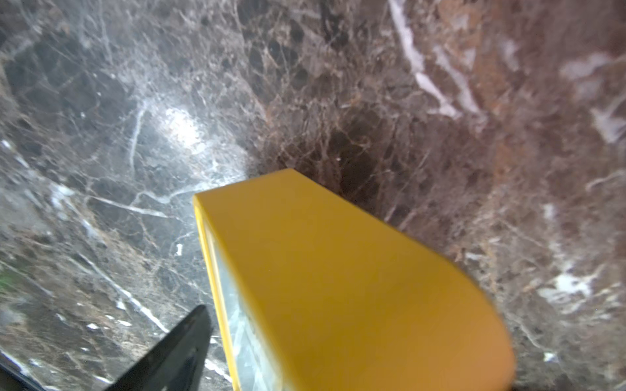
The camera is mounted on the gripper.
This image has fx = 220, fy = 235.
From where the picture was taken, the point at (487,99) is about 0.098 m away.
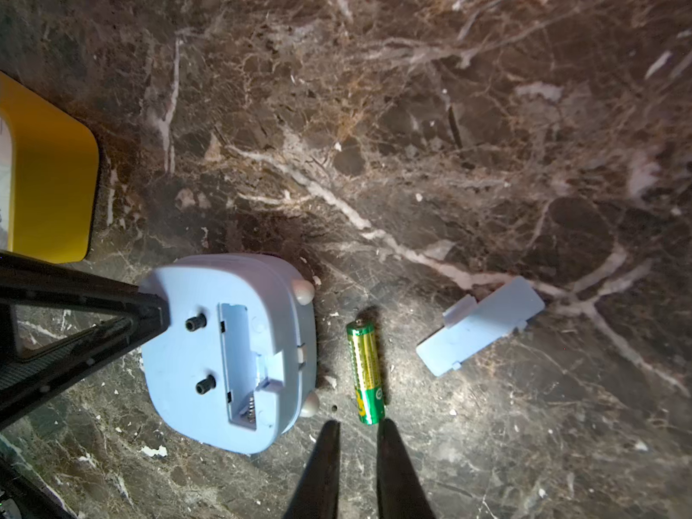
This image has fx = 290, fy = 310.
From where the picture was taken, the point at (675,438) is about 0.108 m away.
